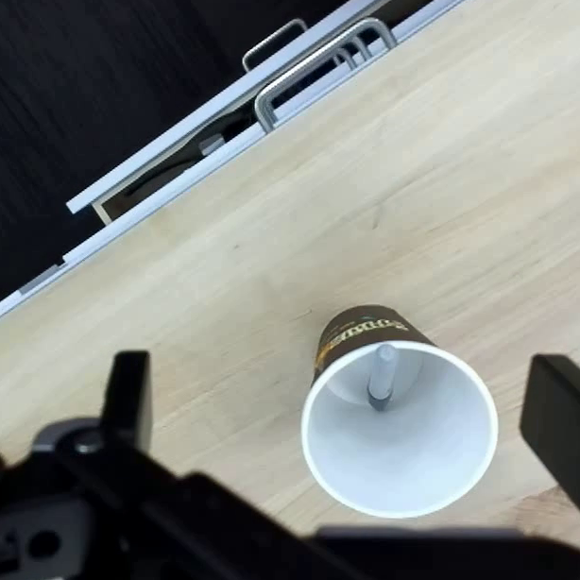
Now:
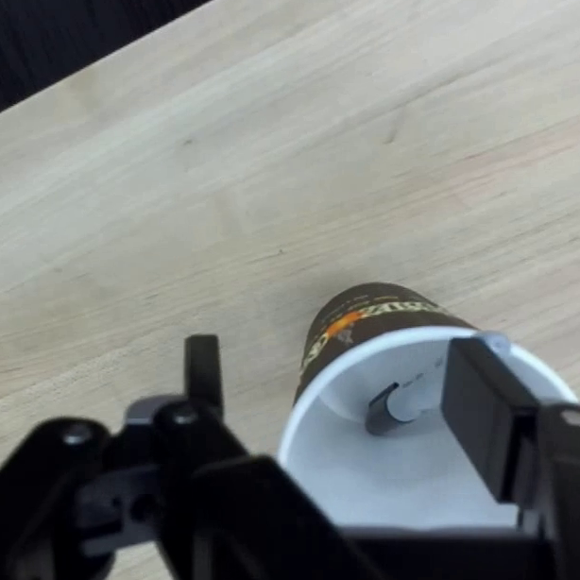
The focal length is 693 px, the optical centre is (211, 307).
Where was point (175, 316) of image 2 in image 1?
[243, 365]
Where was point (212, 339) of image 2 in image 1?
moved
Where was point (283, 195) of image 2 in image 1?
[307, 272]
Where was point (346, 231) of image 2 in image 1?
[354, 291]
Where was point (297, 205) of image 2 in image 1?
[317, 278]
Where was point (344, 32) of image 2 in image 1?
[332, 161]
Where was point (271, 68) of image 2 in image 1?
[286, 191]
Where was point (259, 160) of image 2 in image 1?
[286, 252]
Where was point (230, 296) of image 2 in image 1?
[280, 345]
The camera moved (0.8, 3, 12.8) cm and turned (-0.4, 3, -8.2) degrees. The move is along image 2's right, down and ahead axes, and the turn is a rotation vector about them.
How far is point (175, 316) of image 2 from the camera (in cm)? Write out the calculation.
Match in image 1: (243, 365)
Lens distortion: small
With the camera's turn undone = (243, 365) rotated by (0.4, -3, 8.2) degrees = (199, 361)
Shift in y = 361 - 316 = 45 px
Pixels from centre = 361 - 307 = 54 px
Depth = (focal length · move down - pixels from centre · move ahead) / shift = (693 · 3 - 54 · 12.8) / 45 = (2079 - 691.2) / 45 = 1387.8 / 45 = 30.8 cm
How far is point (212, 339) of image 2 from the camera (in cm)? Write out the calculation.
Match in image 1: it moved, so can't triangulate
Estimated depth ≈ 15.9 cm
